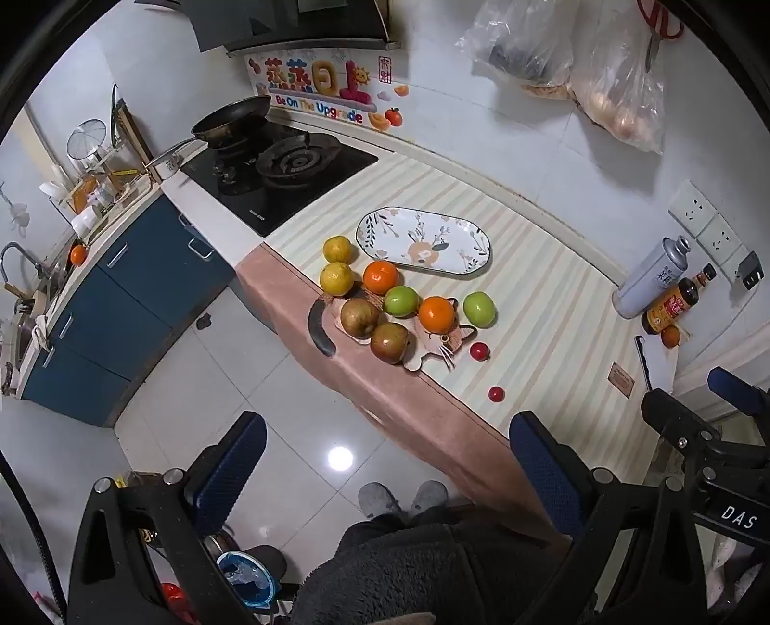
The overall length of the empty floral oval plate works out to 28.8 centimetres.
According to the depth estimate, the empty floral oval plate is 60.2 centimetres from the camera.
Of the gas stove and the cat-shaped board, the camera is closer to the cat-shaped board.
